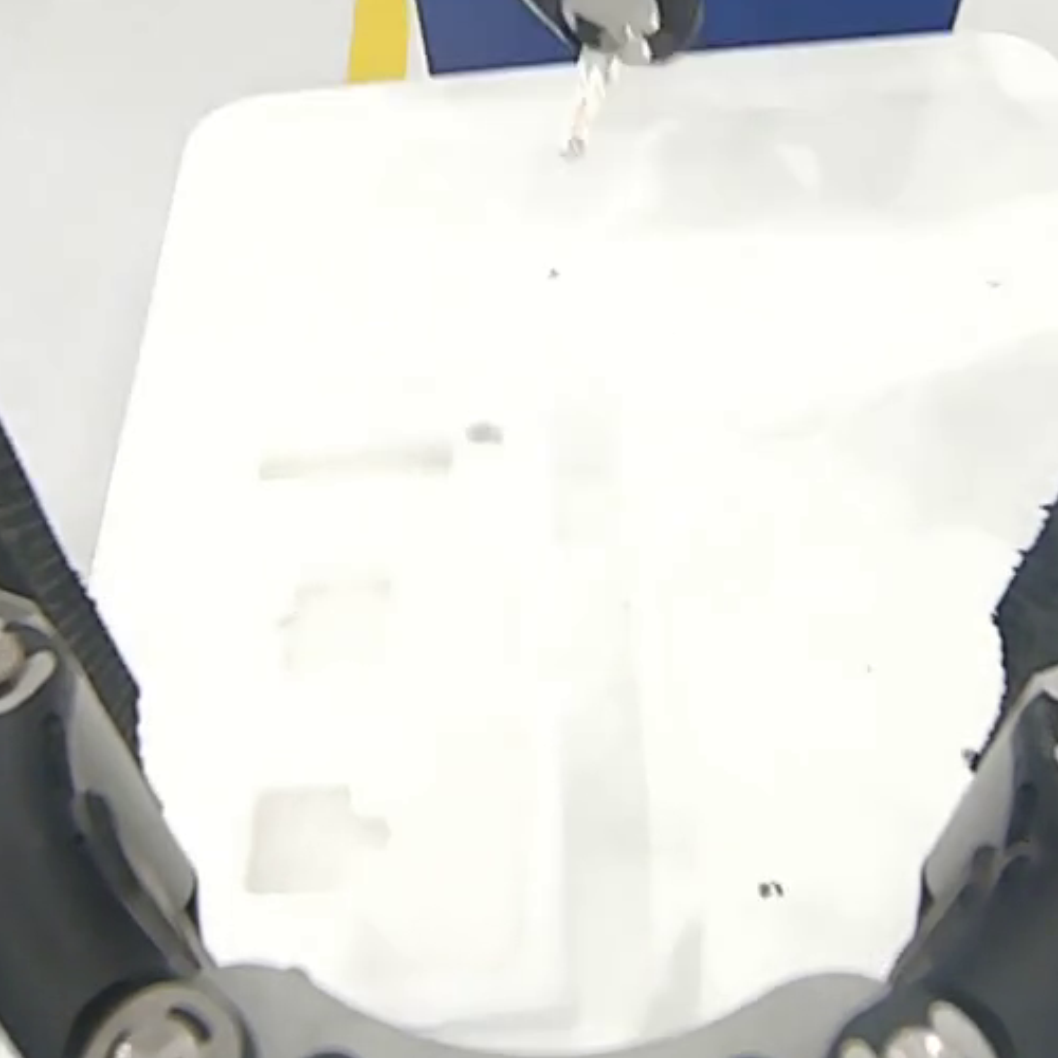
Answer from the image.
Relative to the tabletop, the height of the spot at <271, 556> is 0.03 m.
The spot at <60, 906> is 0.37 m above the tabletop.
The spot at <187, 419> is 0.03 m above the tabletop.
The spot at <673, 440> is 0.00 m above the tabletop.
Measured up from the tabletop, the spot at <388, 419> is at 0.03 m.
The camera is 0.44 m above the tabletop.
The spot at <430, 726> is 0.03 m above the tabletop.
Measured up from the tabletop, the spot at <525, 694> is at 0.03 m.
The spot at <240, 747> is 0.03 m above the tabletop.
